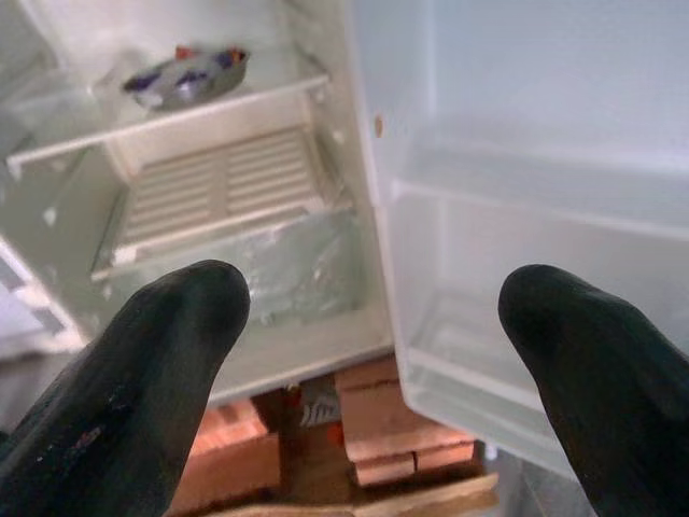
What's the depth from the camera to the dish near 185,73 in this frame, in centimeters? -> The dish near 185,73 sits about 51.1 centimeters away.
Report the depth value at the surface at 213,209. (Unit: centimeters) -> Roughly 63.7 centimeters.
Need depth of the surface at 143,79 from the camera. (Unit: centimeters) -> Estimated at 52.5 centimeters.
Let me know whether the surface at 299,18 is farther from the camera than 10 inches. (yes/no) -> Yes.
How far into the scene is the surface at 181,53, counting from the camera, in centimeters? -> It's about 57.0 centimeters away.
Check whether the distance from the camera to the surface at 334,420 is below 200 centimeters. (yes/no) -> Yes.
